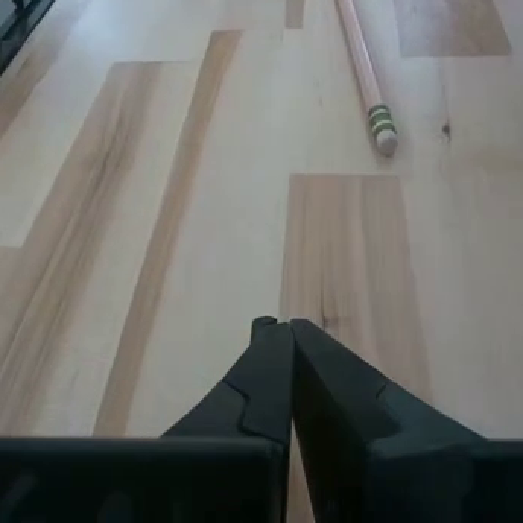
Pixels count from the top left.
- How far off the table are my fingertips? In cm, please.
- 2.3 cm
